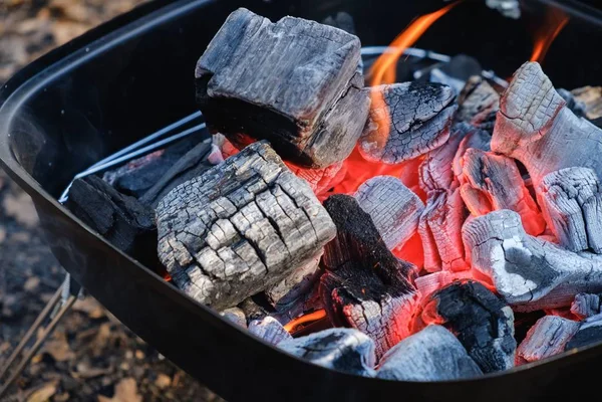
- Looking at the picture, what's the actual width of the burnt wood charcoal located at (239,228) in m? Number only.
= 0.076
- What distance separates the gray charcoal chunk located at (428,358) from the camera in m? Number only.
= 0.550
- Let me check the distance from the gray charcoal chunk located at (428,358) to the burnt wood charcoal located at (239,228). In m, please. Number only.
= 0.132
